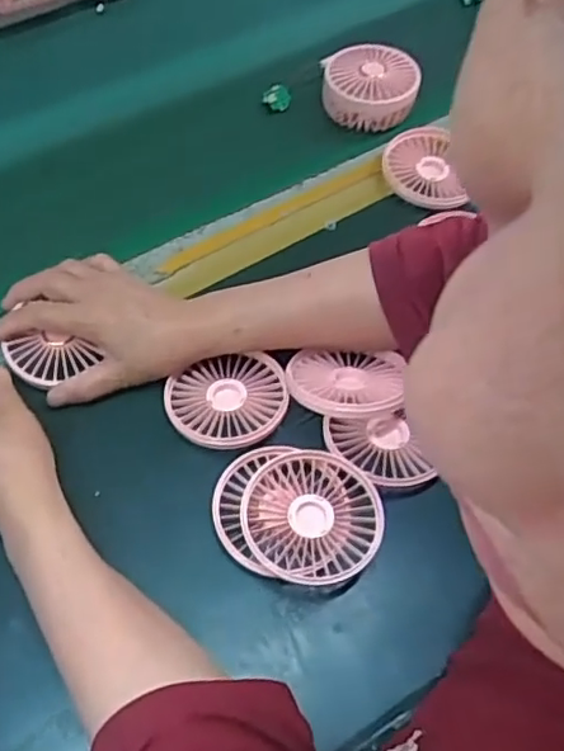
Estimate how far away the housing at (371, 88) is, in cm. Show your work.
Endpoints: (322, 86), (420, 86)
True size ~ 9.5 cm
Size in pixels = 420 - 322 = 98 px
Focal length ~ 710 px
Distance = focal length * true size / size in pixels = 710 * 9.5 / 98 = 68.8 cm
